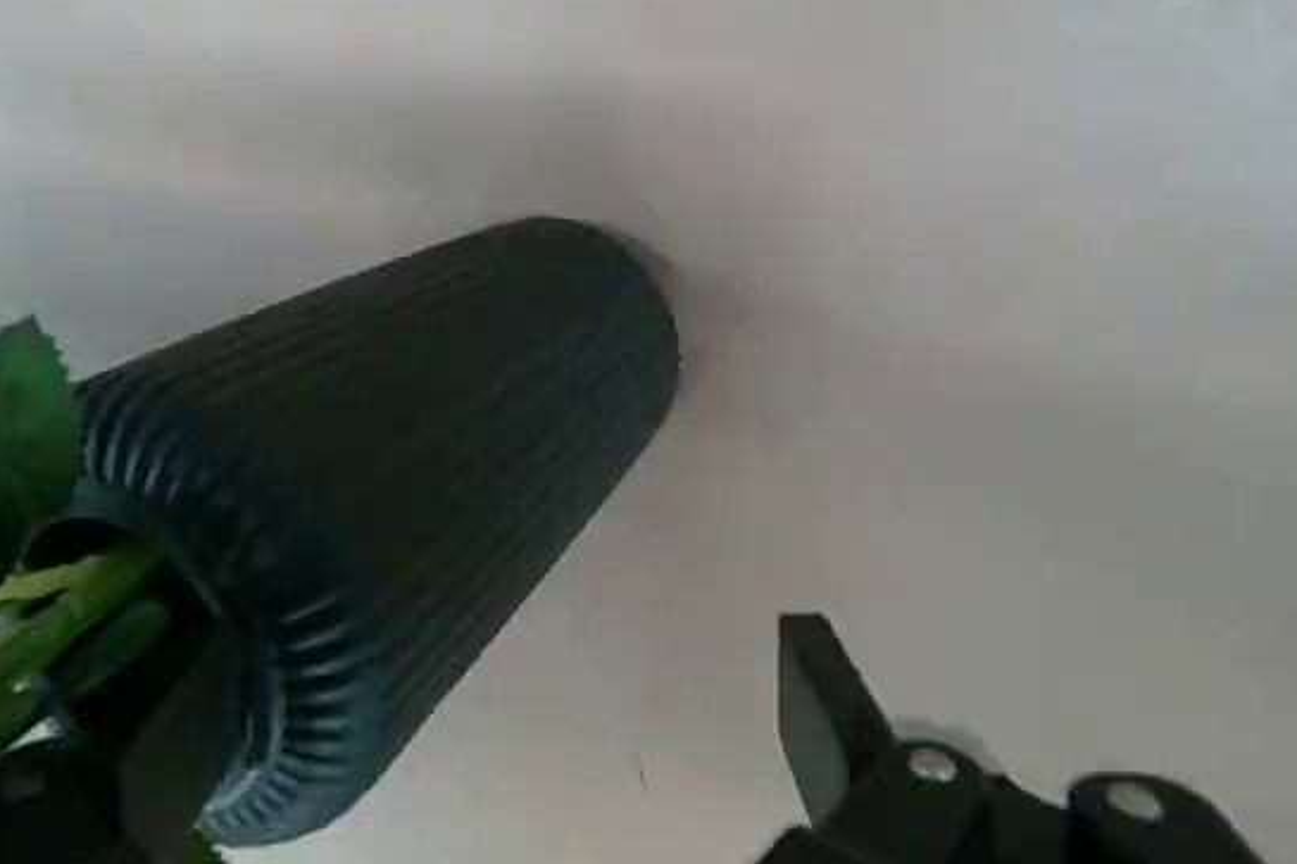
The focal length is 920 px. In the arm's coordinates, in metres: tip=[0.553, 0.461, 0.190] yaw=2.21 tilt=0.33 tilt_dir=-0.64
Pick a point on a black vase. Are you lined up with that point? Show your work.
Black vase: pixel (365, 460)
Spot straight below the gripper: (705, 354)
Offset right in the picture ≈ -0.035 m
Offset up in the picture ≈ 0.020 m, after correcting for the viewing angle (in raw pixels, the point is below the landing spot)
Picture right, in the arm's axes = (cos(yaw), sin(yaw)) = (cos(2.21), sin(2.21)) = (-0.597, 0.803)
Picture up, in the arm's axes = (-sin(yaw), cos(yaw)) = (-0.803, -0.597)
Move = offset right × picture right + offset up × picture up = -0.035 × (-0.597, 0.803) + 0.020 × (-0.803, -0.597) = (0.005, -0.040) m
New position = tip + move = (0.553, 0.461) + (0.005, -0.040) = (0.558, 0.421) m
Length of the move = √(0.005² + (-0.040)²) = 0.040 m
Lined up (within 0.02 m)? 0.040 ≥ 0.02, so no
